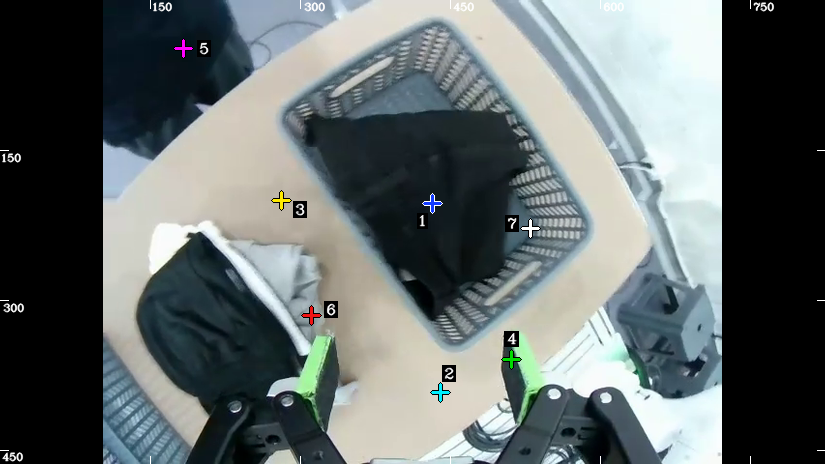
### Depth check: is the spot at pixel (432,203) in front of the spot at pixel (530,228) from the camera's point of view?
Yep

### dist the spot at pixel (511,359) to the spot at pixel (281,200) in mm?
381 millimeters

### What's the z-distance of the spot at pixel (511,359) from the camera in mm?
126 millimeters

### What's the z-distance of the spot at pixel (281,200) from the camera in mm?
432 millimeters

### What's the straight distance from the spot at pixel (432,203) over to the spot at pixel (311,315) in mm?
215 millimeters

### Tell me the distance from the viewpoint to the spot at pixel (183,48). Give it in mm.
394 millimeters

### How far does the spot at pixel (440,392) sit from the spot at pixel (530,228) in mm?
271 millimeters

